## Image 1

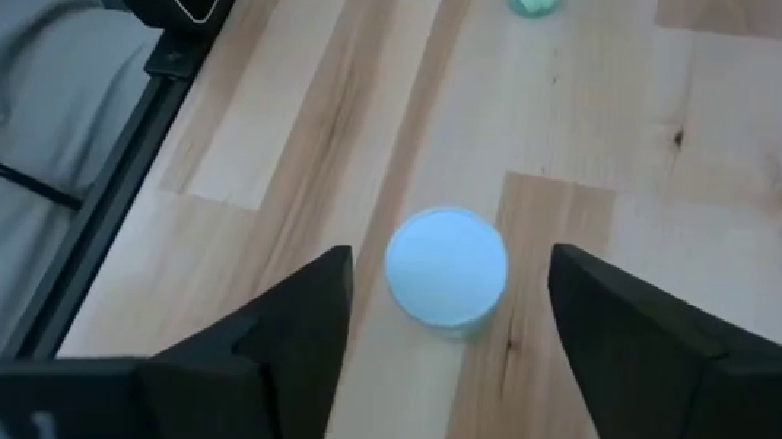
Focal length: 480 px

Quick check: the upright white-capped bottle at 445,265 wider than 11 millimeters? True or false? True
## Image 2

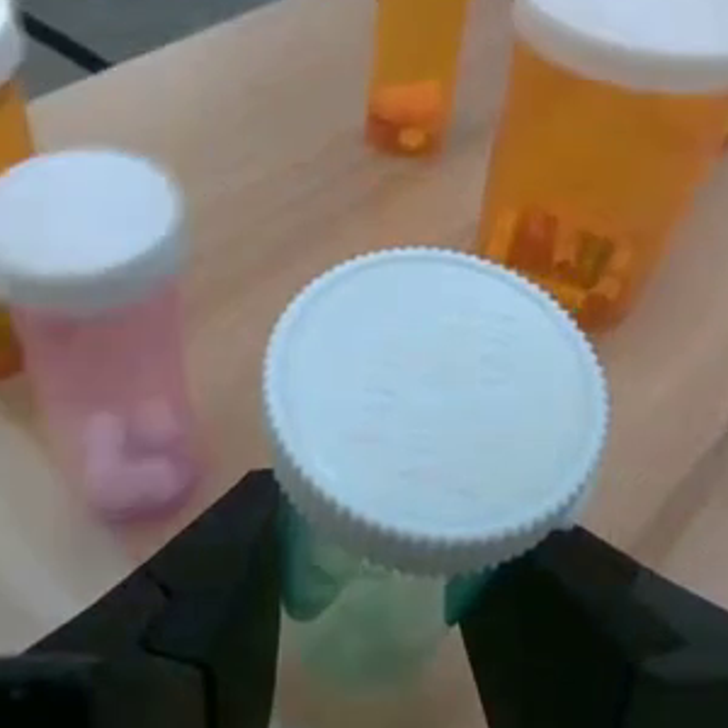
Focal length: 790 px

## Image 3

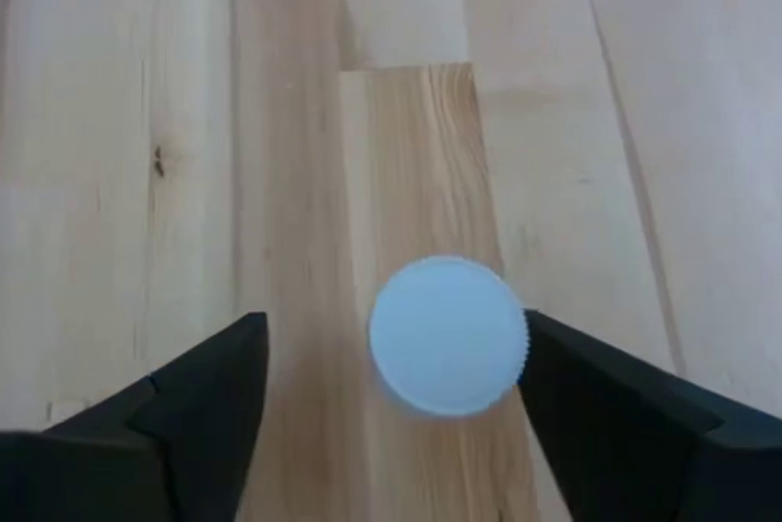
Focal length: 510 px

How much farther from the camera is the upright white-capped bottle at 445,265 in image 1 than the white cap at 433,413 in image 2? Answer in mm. 28 millimeters
